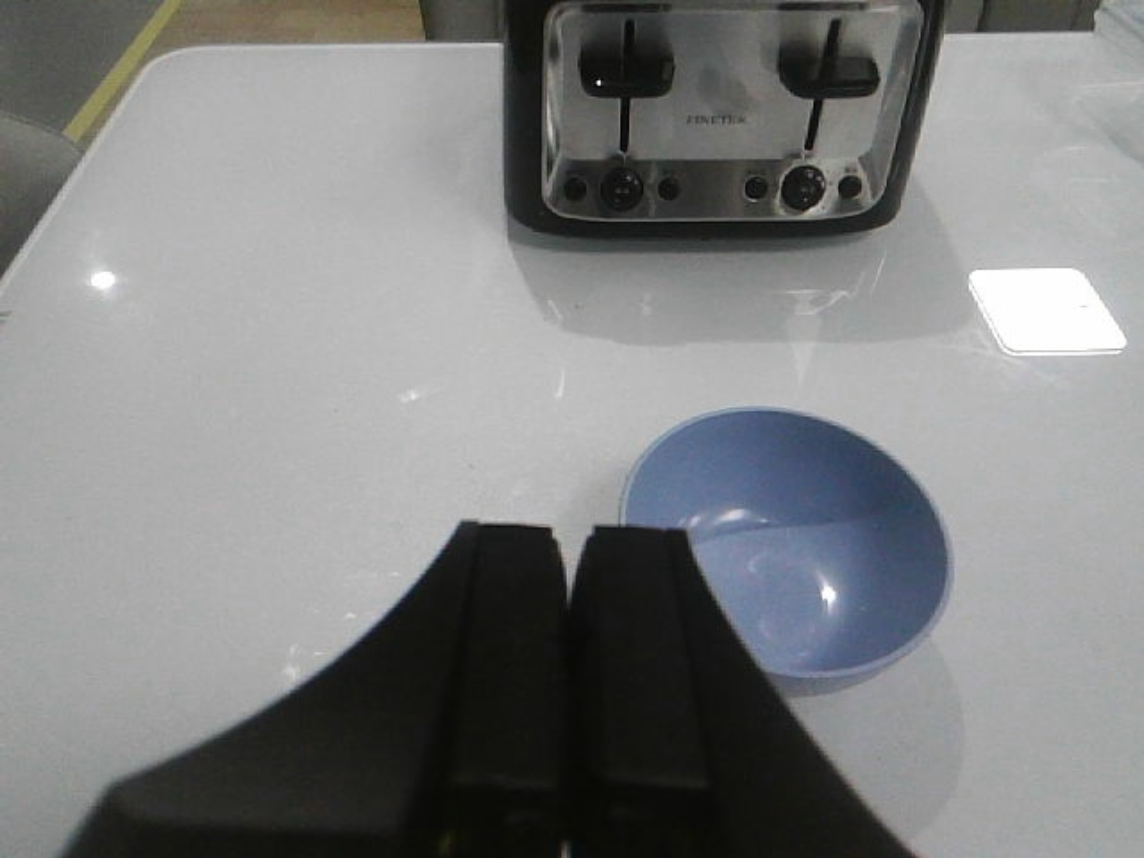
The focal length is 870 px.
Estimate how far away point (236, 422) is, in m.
0.48
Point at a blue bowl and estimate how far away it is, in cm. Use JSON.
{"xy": [815, 537], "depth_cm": 42.0}
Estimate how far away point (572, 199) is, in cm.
56.7
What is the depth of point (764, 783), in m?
0.07
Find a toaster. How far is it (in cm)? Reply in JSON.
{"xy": [681, 117], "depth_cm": 53.6}
